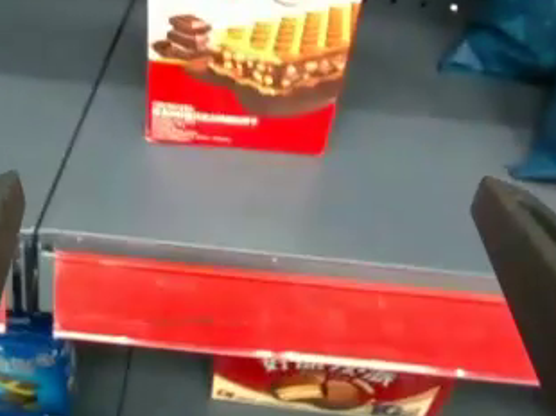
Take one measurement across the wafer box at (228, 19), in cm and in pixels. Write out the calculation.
Physical size ≈ 10.3 cm
Endpoints: (148, 19), (358, 21)
Size in pixels = √((358 − 148)² + (21 − 19)²) = 210 px
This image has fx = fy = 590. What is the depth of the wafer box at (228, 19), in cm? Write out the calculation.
Depth = focal length × physical size ÷ size in pixels = 590 × 10.3 ÷ 210 = 28.9 cm
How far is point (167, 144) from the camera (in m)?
0.327
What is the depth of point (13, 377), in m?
0.579
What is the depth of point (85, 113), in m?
0.344
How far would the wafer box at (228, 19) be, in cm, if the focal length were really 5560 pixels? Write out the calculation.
Depth = focal length × physical size ÷ size in pixels = 5560 × 10.3 ÷ 210 = 272.7 cm
